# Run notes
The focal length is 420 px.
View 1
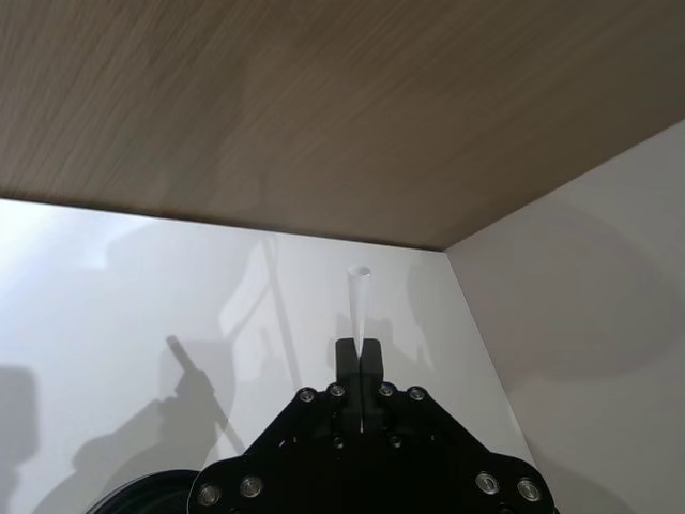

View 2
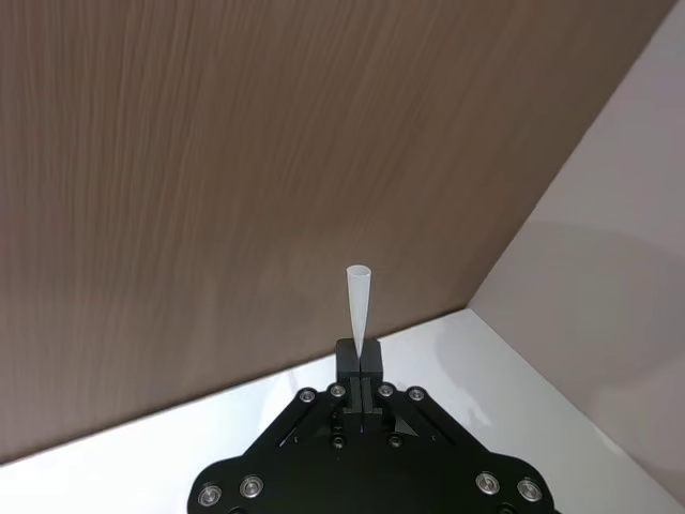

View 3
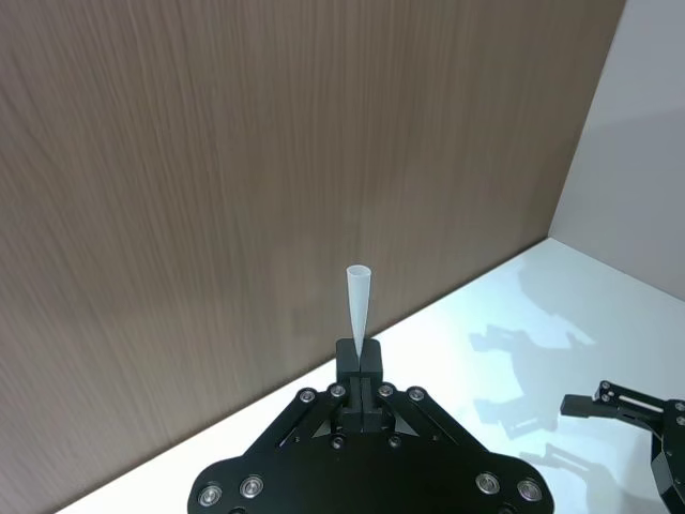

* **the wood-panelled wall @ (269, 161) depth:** 0.33 m
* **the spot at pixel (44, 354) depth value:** 0.30 m
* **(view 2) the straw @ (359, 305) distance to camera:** 0.17 m
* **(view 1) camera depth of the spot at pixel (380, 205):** 0.48 m
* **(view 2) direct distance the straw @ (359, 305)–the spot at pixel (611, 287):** 0.54 m
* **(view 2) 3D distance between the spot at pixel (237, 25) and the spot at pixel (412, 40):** 0.13 m
